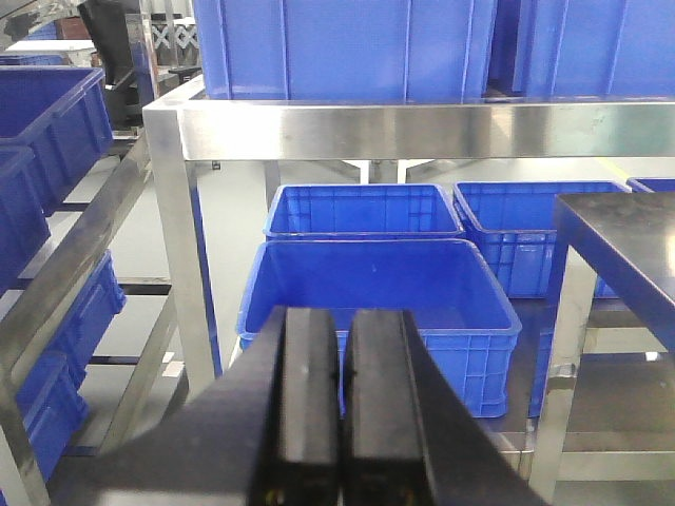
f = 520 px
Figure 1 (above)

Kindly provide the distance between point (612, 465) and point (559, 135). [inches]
21.3 inches
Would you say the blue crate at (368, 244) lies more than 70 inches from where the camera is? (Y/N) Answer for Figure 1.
N
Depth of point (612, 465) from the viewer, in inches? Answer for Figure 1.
31.1 inches
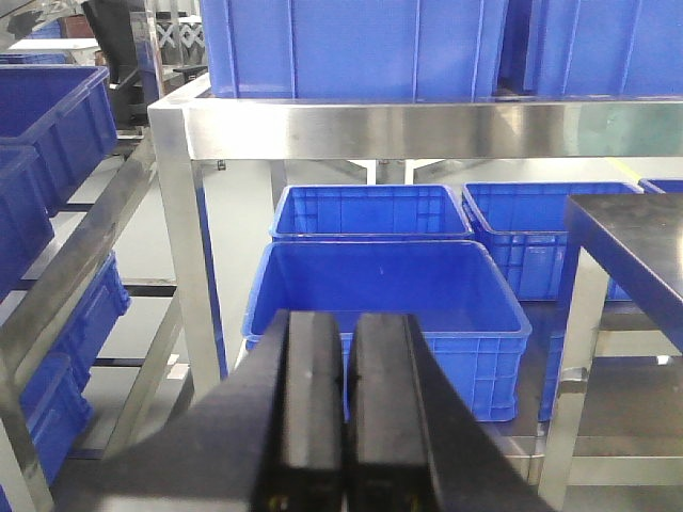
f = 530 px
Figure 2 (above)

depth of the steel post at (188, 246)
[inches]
24.0 inches
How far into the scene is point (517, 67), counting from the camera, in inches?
25.4 inches
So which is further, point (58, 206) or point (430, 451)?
point (58, 206)
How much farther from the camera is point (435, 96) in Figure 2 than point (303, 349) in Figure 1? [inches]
19.1 inches
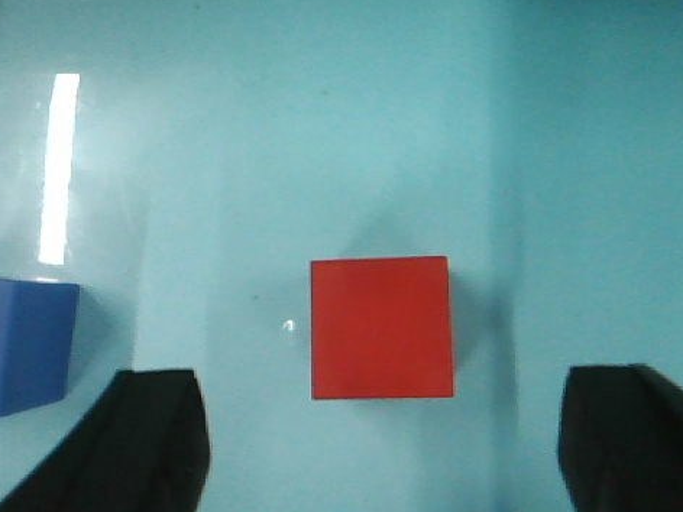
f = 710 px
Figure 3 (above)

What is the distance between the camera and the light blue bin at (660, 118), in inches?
8.4 inches
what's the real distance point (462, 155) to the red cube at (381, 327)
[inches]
2.7 inches
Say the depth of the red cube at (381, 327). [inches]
7.0 inches
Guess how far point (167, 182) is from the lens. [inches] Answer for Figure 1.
22.8 inches
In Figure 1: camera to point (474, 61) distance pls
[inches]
22.6 inches
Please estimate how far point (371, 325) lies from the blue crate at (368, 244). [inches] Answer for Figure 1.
36.2 inches
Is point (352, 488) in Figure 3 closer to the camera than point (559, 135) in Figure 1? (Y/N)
Y
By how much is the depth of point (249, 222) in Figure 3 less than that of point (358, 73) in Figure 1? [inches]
14.2 inches
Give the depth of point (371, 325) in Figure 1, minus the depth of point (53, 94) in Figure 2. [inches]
-41.7 inches
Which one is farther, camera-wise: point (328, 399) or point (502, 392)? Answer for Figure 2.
point (502, 392)
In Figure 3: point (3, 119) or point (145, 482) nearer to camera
point (145, 482)
